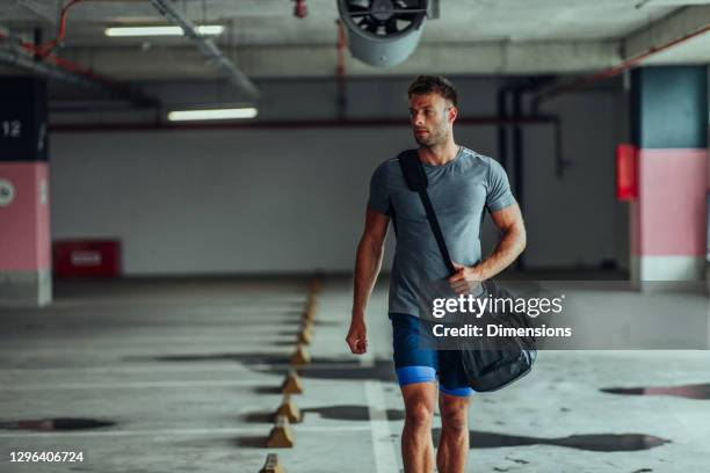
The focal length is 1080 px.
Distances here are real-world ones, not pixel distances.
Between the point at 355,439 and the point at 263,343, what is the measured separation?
513 centimetres

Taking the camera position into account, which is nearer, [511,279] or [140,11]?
[140,11]

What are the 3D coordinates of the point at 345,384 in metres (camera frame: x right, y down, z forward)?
(-0.08, 1.19, 8.69)

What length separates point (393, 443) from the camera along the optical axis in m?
6.41

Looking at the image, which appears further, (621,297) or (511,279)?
(511,279)

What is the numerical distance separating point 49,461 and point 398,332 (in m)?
2.78

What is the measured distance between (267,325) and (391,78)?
914 centimetres

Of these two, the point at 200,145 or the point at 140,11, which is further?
the point at 200,145

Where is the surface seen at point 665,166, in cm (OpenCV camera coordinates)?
(481, -109, 1667)

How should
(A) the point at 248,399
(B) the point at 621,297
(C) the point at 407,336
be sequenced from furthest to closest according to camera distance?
1. (B) the point at 621,297
2. (A) the point at 248,399
3. (C) the point at 407,336

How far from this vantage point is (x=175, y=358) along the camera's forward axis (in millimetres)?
10461

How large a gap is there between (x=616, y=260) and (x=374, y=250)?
60.8ft

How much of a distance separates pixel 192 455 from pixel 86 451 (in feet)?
2.15

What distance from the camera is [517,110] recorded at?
862 inches

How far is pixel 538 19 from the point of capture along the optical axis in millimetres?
13547

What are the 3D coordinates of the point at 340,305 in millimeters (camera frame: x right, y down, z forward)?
(-210, 998, 15562)

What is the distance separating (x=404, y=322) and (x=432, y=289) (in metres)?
0.17

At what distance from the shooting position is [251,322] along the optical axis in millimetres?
13609

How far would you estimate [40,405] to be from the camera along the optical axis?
7.93 m

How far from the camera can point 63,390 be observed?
866 cm

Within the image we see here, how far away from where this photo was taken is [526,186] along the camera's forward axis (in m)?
22.4

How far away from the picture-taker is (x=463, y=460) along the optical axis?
4367 millimetres

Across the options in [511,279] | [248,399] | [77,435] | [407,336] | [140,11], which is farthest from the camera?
[511,279]
